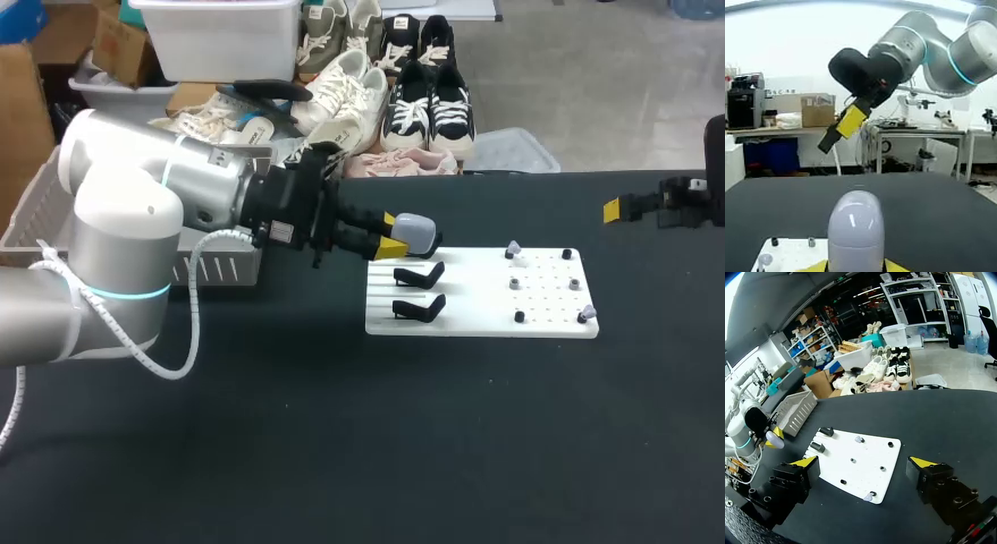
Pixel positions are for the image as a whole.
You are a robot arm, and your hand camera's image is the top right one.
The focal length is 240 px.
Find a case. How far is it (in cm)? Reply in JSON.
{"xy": [857, 247], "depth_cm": 9.6}
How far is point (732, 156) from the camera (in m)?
1.97
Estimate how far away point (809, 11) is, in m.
2.69
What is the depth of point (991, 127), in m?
2.77
